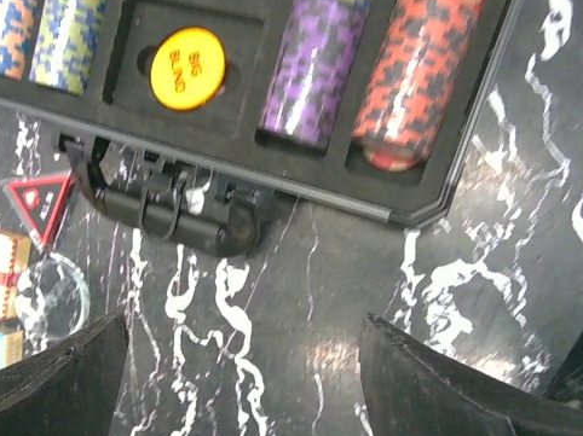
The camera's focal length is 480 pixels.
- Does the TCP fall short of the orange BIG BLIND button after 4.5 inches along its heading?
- Yes
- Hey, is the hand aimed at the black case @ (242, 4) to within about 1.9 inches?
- Yes
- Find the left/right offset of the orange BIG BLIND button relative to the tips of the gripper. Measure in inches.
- Left by 1.3 inches
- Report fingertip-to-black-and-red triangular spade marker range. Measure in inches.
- 10.9 inches
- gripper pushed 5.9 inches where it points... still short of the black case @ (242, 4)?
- Yes
